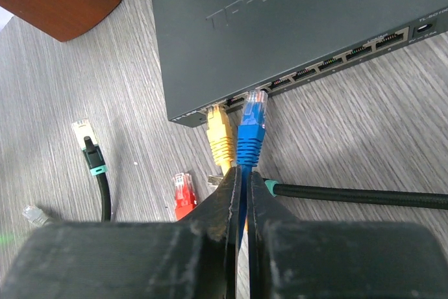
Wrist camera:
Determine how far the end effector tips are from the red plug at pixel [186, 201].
0.054 m.
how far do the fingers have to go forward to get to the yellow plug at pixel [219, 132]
0.026 m.
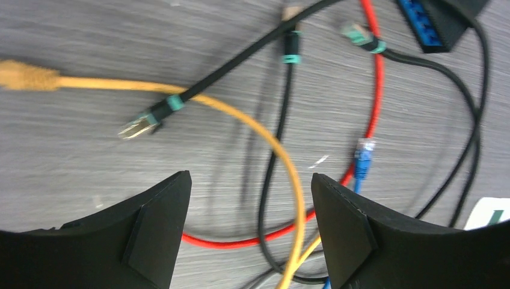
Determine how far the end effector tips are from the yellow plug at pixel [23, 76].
0.133 m.
